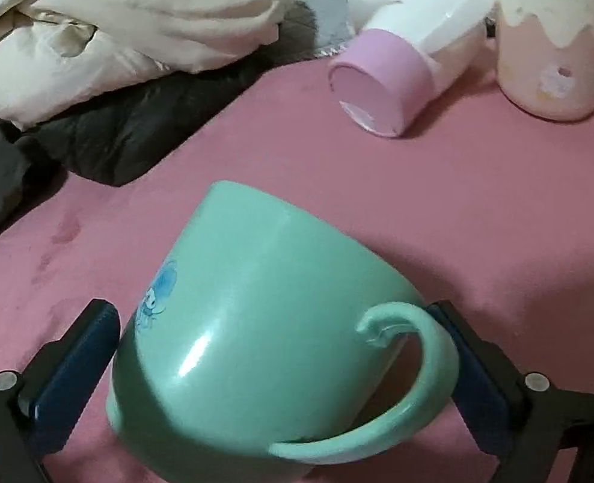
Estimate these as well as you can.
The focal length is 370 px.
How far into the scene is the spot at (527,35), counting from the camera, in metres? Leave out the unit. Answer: 0.154
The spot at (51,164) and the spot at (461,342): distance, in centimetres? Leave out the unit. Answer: 51.0
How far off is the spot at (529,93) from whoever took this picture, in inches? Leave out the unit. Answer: 7.2
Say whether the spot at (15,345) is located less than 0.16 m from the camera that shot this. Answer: no
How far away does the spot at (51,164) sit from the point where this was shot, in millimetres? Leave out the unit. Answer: 412
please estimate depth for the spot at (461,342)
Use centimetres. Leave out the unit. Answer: 9.1
